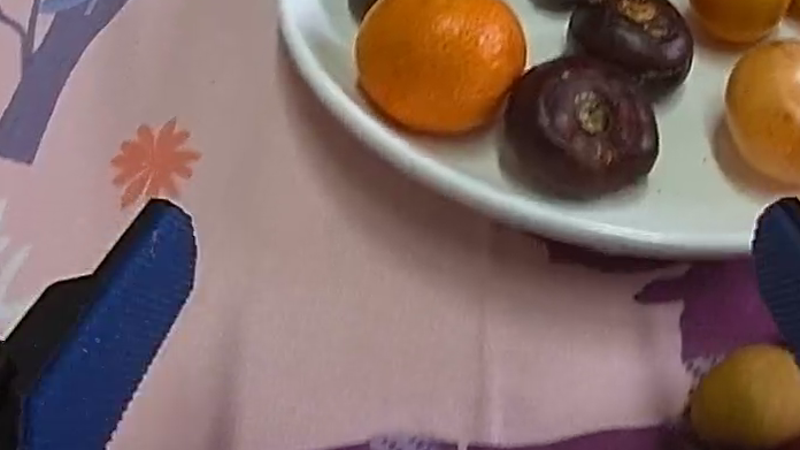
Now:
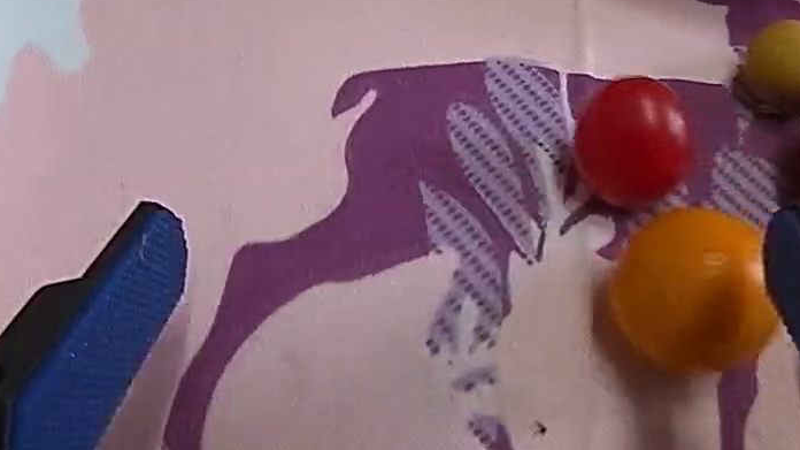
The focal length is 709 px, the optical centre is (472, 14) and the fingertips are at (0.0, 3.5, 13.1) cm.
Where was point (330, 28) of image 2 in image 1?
[201, 407]
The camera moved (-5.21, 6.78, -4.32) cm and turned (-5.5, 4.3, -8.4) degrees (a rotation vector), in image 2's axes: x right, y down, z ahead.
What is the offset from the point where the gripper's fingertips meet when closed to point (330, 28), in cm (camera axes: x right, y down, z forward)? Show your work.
In image 1: (201, 407)
Lens distortion: too large to triangulate
Estimated depth ≈ 19.3 cm
Right of the camera = (x - centre x) × depth / focal length = (330 - 472) × 19.3 / 709 = -3.9 cm
Down from the camera = (y - centre y) × depth / focal length = (28 - 14) × 19.3 / 709 = 0.4 cm
From the fingertips = (right, down, depth) - fingertips = (-3.9, 0.4, 19.3) - (0.0, 3.5, 13.1) = (-3.9, -3.1, 6.2) cm
Would the fingertips close on that exact spot? no
